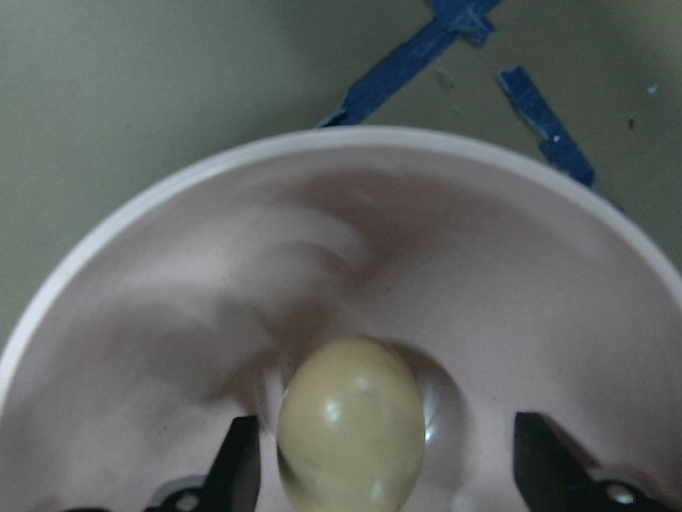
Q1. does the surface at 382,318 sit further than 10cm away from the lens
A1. Yes

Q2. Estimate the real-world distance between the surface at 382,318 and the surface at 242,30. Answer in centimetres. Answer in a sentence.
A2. Between the surface at 382,318 and the surface at 242,30, the distance is 9.6cm.

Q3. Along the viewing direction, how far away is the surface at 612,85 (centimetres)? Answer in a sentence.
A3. From where the picture was taken, the surface at 612,85 is about 15.3cm away.

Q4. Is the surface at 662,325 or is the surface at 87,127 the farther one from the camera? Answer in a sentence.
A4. Of the surface at 662,325 and the surface at 87,127, the more distant from the viewpoint is the surface at 87,127.

